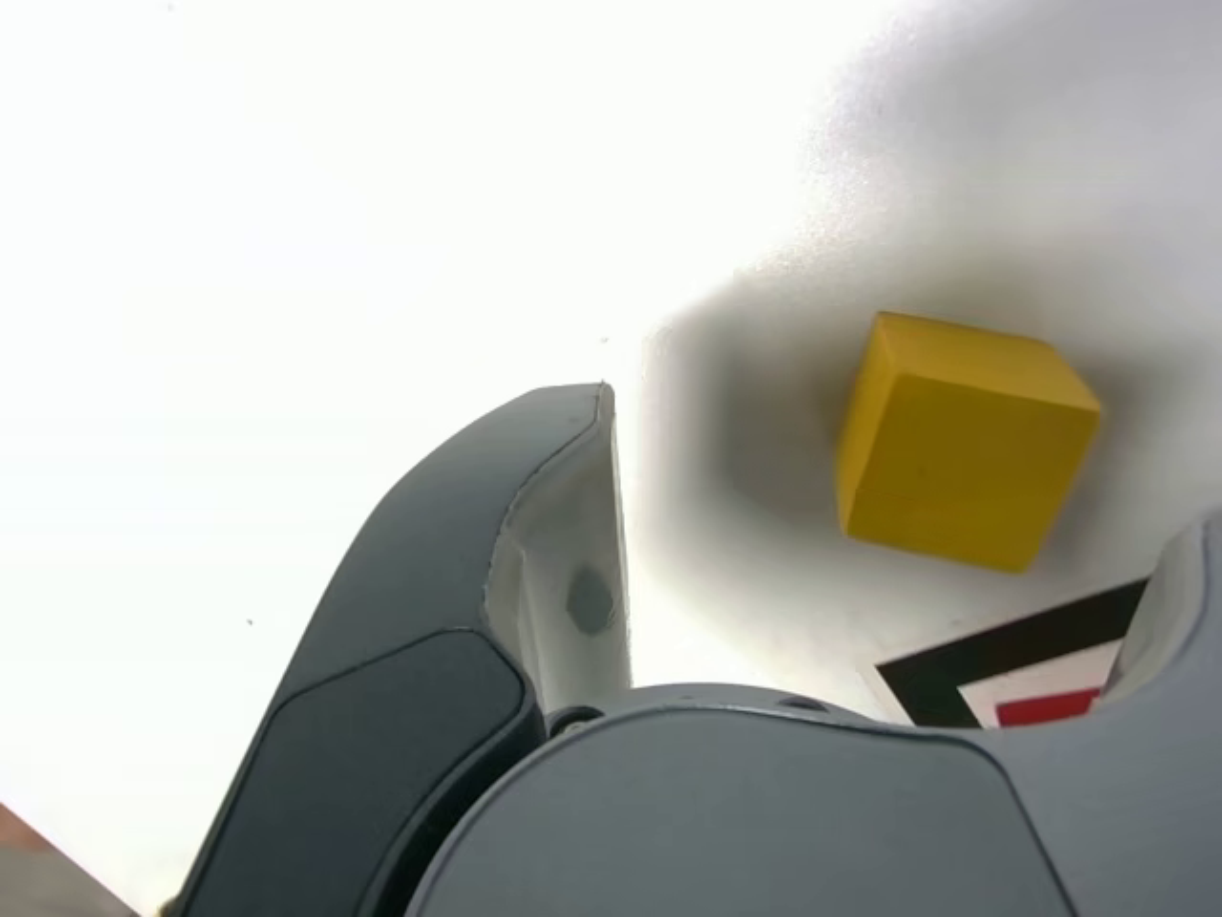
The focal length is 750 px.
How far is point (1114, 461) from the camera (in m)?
0.184
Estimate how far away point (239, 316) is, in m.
0.222
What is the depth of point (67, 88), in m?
0.200
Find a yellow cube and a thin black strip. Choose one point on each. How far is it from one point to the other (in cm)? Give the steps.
Yellow cube: pixel (969, 428), depth: about 14.7 cm
Thin black strip: pixel (927, 679), depth: about 22.9 cm
Gap across the image: about 7.9 cm
Depth gap = 22.9 - 14.7 = 8.2 cm
Distance = sqrt(gap across the image^2 + depth gap^2) = sqrt(7.9^2 + 8.2^2) = 11.4 cm
